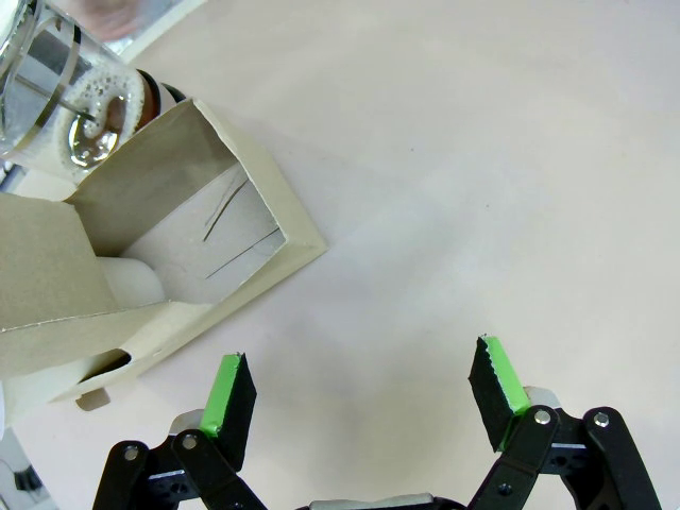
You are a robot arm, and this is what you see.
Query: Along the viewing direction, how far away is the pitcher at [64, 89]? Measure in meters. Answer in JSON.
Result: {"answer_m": 0.150}
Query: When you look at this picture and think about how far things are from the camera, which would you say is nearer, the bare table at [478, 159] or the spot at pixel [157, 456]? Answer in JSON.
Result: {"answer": "spot at pixel [157, 456]"}
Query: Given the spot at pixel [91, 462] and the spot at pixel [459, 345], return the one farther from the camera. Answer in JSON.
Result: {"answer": "spot at pixel [91, 462]"}
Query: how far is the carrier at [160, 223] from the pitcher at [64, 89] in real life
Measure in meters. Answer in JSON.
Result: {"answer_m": 0.125}
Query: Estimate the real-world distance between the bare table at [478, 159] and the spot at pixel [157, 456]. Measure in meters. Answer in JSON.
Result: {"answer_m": 0.231}
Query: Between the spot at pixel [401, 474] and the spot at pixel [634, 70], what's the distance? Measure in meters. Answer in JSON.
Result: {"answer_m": 0.352}
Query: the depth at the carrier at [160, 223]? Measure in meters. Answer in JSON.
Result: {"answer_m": 0.258}
